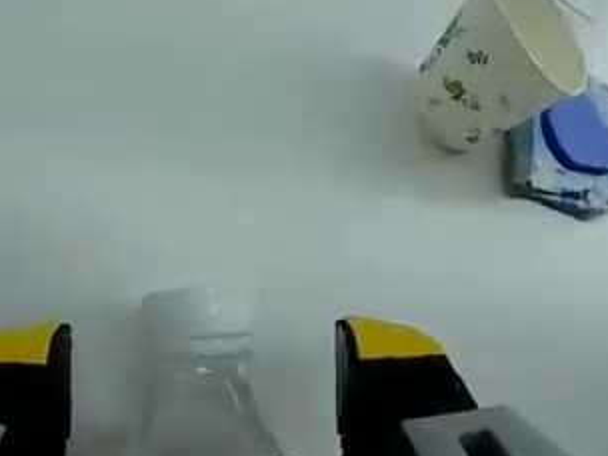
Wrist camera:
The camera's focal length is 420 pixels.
Input: Figure out the depth difference between pixel (361, 205) and the closer pixel (133, 83)
Tell me briefly.
Output: By about 2.5 cm.
Input: The white counter seen at (129, 5) from pixel (49, 131), distance? Tell me briefly.
Output: My estimate is 7.7 cm.
Input: Tell me the distance from the camera to the white counter seen at (129, 5). Tell me briefly.
Output: Roughly 16.9 cm from the viewpoint.
Input: Is pixel (445, 275) nearer to the point the photo was taken from than pixel (563, 105)? Return a boolean.
Output: true
Input: Tell me how far into the scene pixel (165, 11) sits, measured from the camera. Tell me briefly.
Output: Pixel (165, 11) sits about 17.5 cm away.
